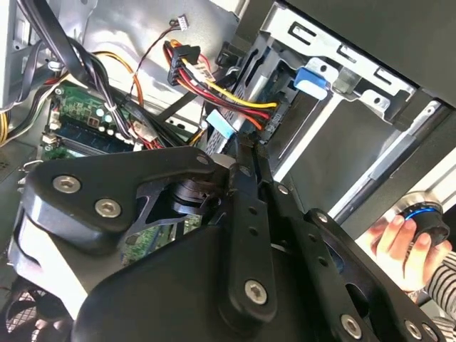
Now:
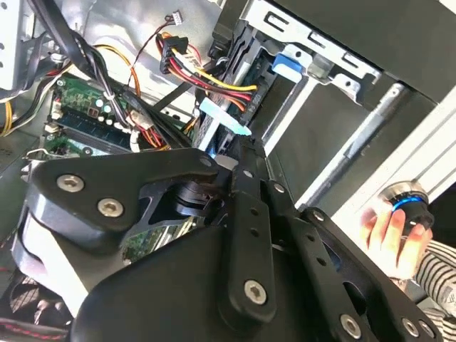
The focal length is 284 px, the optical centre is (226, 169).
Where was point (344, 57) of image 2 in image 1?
[376, 72]
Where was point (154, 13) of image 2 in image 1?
[158, 17]
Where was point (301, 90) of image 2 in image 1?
[323, 106]
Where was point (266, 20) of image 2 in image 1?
[290, 31]
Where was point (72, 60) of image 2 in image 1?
[69, 70]
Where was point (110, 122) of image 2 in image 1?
[111, 132]
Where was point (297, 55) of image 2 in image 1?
[322, 69]
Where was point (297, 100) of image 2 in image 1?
[319, 117]
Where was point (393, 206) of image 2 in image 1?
[405, 217]
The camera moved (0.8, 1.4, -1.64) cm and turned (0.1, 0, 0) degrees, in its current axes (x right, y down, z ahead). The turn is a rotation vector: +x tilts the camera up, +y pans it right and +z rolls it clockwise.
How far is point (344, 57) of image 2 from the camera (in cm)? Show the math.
Match in image 1: (376, 72)
Lens distortion: small
With the camera's turn undone = (376, 72) rotated by (-0.1, 0, 0) degrees = (376, 73)
Disparity in x = 376 - 344 = 32 px
Pixels from centre = 376 - 226 = 150 px
Depth = (focal length × move right - pixels from centre × move ahead) / disparity = (284 × 0.8 - 150 × (-1.64)) / 32 = (227.2 - (-246)) / 32 = 473.2 / 32 = 14.8 cm
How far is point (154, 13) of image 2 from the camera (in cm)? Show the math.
Match in image 1: (158, 17)
Lens distortion: small
With the camera's turn undone = (158, 17) rotated by (-0.1, 0, 0) degrees = (158, 18)
Disparity in y = 18 - 13 = 5 px, too small to triangulate
Estimated depth ≈ 28.0 cm
